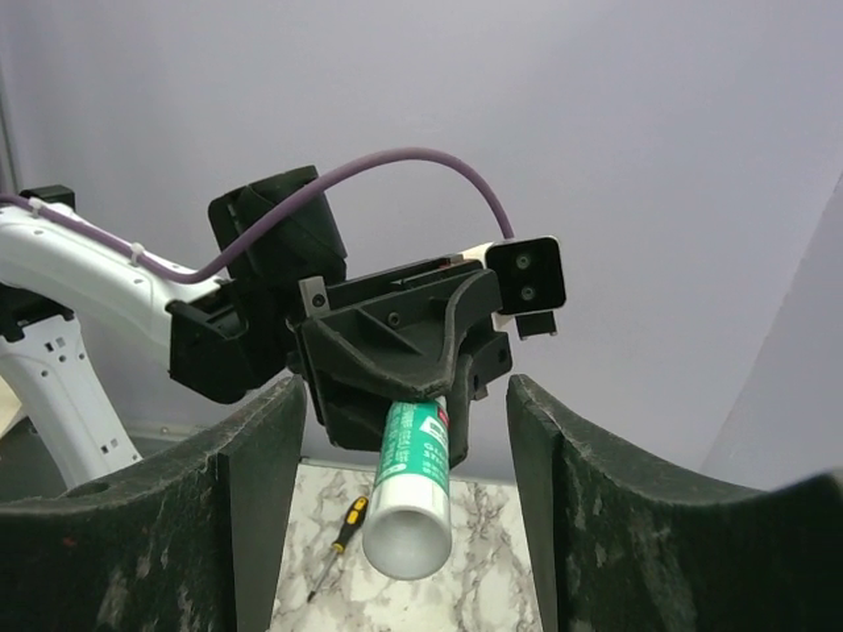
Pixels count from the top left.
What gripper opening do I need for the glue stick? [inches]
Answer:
about 0.7 inches
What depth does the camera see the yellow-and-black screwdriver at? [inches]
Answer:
about 26.8 inches
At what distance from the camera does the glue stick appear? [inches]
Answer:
about 4.3 inches
